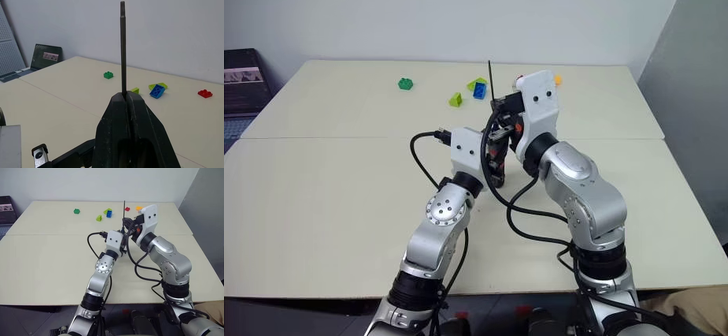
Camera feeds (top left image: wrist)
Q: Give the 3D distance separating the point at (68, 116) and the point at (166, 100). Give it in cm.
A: About 31.4 centimetres, straight-line.
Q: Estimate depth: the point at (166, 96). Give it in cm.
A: 47.0 centimetres.
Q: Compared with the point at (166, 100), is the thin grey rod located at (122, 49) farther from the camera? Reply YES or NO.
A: NO
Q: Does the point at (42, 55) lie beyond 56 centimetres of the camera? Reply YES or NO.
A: YES
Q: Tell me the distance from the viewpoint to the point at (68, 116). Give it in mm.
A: The point at (68, 116) sits about 409 millimetres away.
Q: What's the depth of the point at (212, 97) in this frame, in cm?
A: 45.4 centimetres from the camera.
